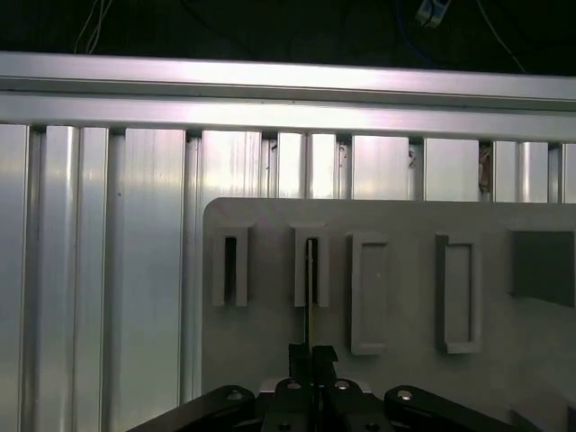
Q: What distance is point column 132, row 278 from the camera at (millimetres)? A rough figure will do.
A: ~184 millimetres
Q: How far is it from point column 234, row 130 over to the grey tray at column 271, row 271 (millimetres)? A rough figure will do.
A: ~77 millimetres
Q: For this image, is the grey tray at column 271, row 271 less than 90 millimetres away from the camera?
A: No
Q: Please estimate how far point column 396, row 247 lies from point column 118, row 276. In millimetres, please. A rough figure will do.
A: ~145 millimetres
Q: does point column 234, row 130 exceed 100 millimetres in distance from the camera
A: Yes
Q: Camera-to-point column 558, row 112 range (millimetres)? A rough figure will do.
A: ~199 millimetres
